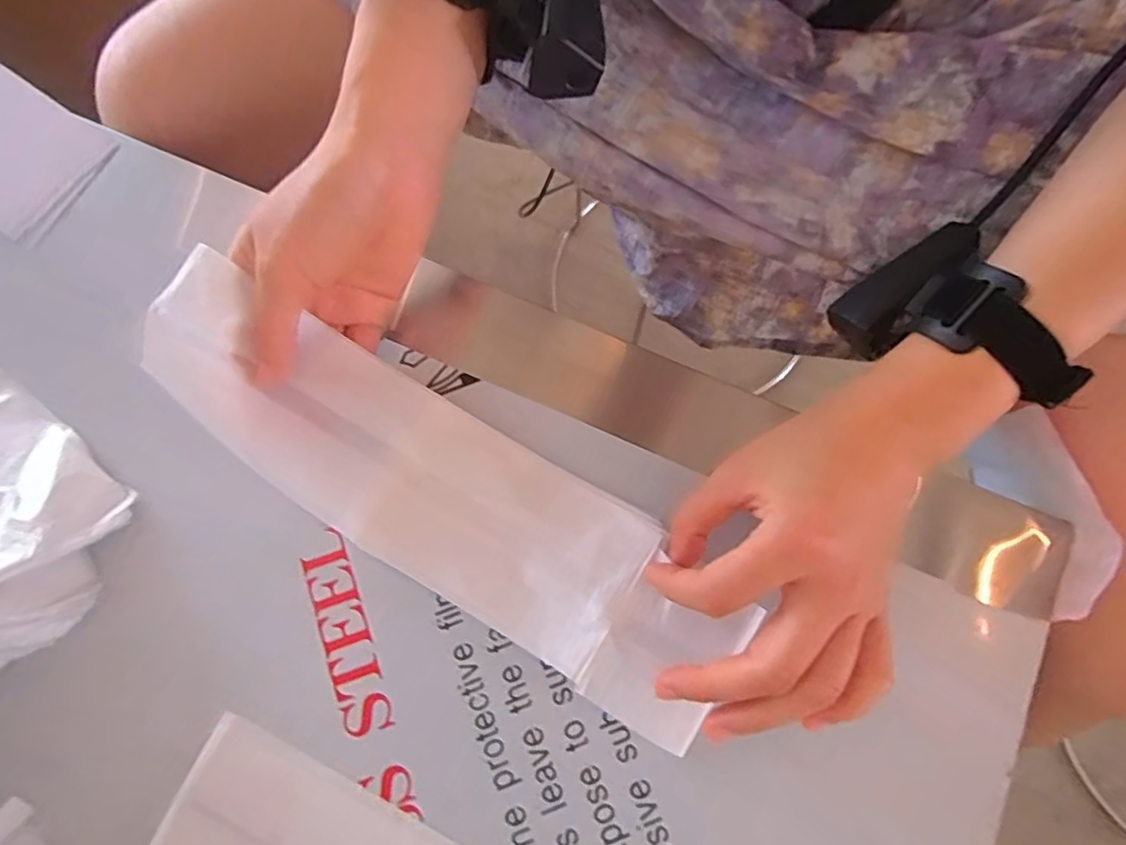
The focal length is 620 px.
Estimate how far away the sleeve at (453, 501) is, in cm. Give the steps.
Edges: (162, 292), (709, 659)
Physical span ≈ 30.0 cm
Span in the image = √((709 - 162)² + (659 - 292)²) = 659 px
Depth = focal length × physical span / span in the image = 620 × 30.0 / 659 = 28.2 cm
